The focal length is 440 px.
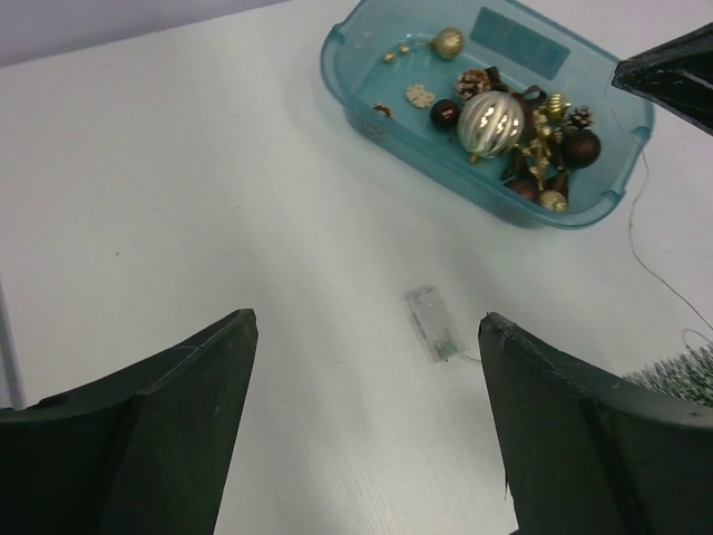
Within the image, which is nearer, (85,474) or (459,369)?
(85,474)

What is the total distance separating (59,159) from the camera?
49.8cm

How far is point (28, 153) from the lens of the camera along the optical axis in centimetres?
49.7

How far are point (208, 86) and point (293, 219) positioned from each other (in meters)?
0.21

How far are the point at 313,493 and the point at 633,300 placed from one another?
420mm

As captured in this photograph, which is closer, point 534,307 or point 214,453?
point 214,453

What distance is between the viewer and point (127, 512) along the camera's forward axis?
0.07 metres

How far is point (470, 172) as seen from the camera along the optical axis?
0.46 metres

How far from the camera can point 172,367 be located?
9.4cm

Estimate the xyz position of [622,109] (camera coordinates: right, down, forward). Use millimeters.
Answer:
(314, -191, 520)

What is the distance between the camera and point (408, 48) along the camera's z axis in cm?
58.6

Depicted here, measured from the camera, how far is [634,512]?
65mm

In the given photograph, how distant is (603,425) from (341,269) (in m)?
0.42

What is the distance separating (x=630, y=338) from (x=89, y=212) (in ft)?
2.06

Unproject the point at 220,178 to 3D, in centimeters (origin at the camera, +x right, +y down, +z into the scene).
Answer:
(-16.7, -10.5, 50.9)

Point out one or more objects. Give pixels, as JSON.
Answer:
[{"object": "wire", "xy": [632, 242]}, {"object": "small clear battery box", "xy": [432, 323]}]

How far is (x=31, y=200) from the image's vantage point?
18.91 inches

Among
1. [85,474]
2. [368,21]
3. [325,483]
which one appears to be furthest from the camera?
[368,21]
